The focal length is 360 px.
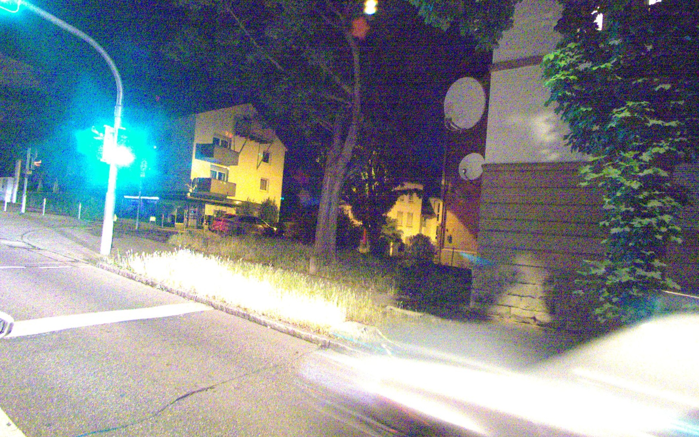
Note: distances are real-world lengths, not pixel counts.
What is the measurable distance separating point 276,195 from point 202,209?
337 inches

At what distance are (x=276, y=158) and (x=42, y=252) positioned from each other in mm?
29494

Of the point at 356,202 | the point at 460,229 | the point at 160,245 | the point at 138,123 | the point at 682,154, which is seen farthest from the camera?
the point at 138,123

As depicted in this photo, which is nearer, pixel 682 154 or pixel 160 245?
pixel 682 154

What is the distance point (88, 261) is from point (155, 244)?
4257mm

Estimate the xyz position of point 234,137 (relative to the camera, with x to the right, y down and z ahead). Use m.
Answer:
(-10.59, -7.94, 32.66)

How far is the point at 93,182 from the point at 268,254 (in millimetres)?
35718

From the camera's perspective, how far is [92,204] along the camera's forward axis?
2511cm

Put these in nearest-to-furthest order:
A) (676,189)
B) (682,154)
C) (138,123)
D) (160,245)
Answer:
(682,154), (676,189), (160,245), (138,123)

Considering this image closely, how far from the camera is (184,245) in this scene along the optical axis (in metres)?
12.7

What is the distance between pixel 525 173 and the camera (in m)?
6.94

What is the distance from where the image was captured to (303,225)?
21.0m

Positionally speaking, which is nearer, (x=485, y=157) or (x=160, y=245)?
(x=485, y=157)

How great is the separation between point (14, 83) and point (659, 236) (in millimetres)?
27227

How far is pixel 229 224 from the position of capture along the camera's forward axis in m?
21.5

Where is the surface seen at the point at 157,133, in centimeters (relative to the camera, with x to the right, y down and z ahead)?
(-1721, -815, 3199)

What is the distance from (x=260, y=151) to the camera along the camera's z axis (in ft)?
116

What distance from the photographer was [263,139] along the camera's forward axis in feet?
109

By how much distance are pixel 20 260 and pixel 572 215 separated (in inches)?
434

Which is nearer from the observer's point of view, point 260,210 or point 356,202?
point 356,202

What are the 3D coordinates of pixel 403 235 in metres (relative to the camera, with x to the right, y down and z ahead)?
(6.17, 0.77, 41.82)

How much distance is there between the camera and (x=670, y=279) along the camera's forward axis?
362 centimetres

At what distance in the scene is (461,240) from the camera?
20901mm
